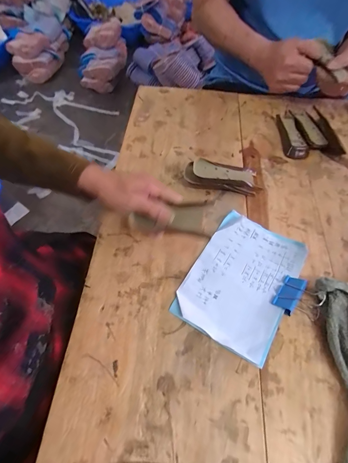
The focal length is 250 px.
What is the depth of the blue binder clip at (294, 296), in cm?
33.6
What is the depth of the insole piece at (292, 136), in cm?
50.8
